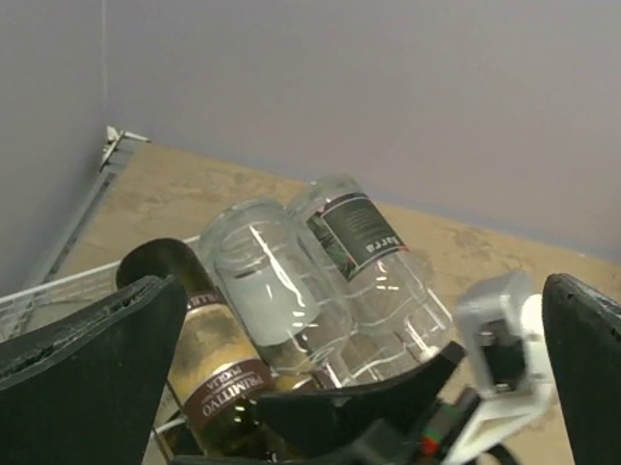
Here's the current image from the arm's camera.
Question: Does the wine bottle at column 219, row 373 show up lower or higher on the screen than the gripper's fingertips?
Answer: The wine bottle at column 219, row 373 is lower in the 2D image.

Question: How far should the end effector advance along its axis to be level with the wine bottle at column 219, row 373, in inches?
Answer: It's 5.0 inches.

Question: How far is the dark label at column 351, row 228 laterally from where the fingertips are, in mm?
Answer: Approximately 32 millimeters to the left.

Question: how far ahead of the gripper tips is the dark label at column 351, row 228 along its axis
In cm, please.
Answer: Roughly 28.6 centimeters ahead of the tips.

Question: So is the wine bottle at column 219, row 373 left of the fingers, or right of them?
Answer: My answer: left.

